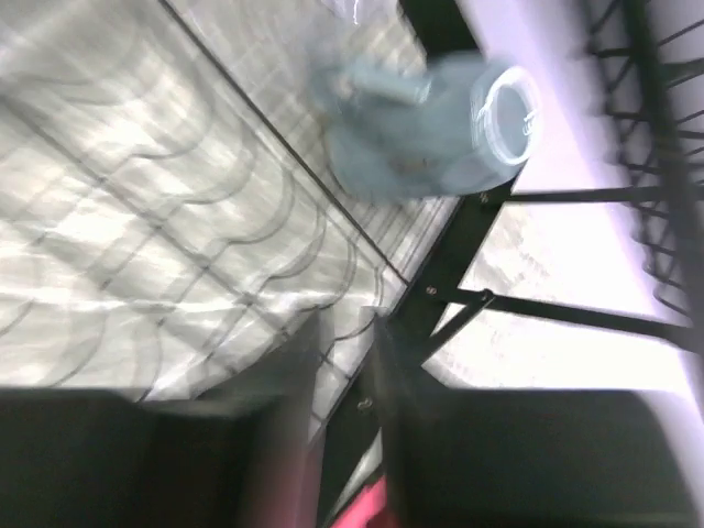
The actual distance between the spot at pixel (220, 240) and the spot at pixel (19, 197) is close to 10.2 cm.
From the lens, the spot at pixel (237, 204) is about 27.6 cm away.
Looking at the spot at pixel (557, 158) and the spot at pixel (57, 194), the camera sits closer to the spot at pixel (57, 194).
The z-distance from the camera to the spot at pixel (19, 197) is 20.6 cm.
